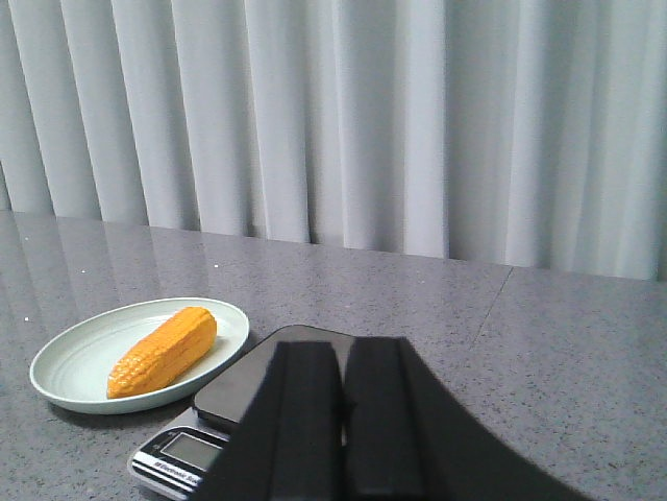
### hey which is further back, the spot at 425,337 or the spot at 171,292
the spot at 171,292

### How far off is the spot at 196,81 from whoever took this picture, in centimeters?
around 84.3 cm

### Estimate depth: the spot at 598,48. (Unit: centimeters)
around 64.9 cm

### Identify whichever of the spot at 350,268 and the spot at 122,374 lies farther from the camera.
the spot at 350,268

### camera to the spot at 128,449 distance pls
(Unit: centimeters)
around 39.7 cm

